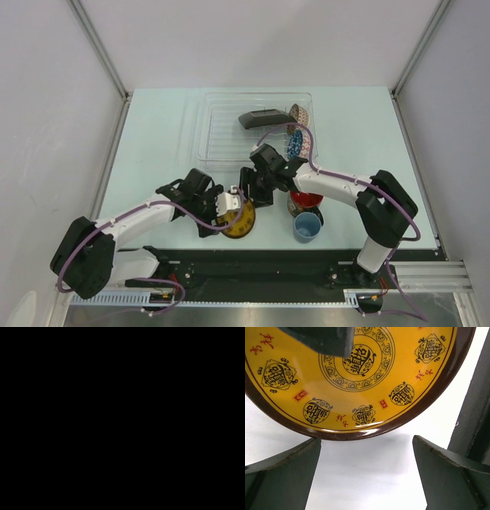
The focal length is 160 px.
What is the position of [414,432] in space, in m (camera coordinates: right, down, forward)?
(0.049, 0.015, 0.165)

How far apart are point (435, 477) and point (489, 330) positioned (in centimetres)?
13.3

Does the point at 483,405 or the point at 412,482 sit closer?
the point at 483,405

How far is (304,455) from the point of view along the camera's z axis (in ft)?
0.366

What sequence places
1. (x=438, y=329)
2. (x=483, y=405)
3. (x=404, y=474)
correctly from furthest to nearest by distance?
1. (x=404, y=474)
2. (x=483, y=405)
3. (x=438, y=329)

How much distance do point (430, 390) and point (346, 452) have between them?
106 mm

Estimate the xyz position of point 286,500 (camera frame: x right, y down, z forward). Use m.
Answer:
(-0.046, 0.047, 0.088)

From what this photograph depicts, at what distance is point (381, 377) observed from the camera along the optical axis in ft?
0.452

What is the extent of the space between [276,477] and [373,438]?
0.104m

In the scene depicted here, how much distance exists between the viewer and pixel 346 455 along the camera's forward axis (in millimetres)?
175

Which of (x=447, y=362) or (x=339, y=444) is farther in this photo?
(x=339, y=444)

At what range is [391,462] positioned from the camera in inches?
6.95

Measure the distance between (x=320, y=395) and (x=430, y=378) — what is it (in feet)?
0.307

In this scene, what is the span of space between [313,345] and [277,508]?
8.1 centimetres

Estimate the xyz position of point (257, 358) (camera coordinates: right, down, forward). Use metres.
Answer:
(-0.077, -0.042, 0.110)

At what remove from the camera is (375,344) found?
0.426 feet

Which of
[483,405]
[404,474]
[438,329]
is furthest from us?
[404,474]

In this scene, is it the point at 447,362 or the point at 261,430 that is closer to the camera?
the point at 447,362

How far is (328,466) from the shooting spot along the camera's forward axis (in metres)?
0.180

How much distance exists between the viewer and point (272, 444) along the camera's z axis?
0.174 meters

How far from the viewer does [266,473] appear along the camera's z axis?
0.072m

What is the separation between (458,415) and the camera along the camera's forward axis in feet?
0.518

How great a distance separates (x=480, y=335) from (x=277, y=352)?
166 millimetres
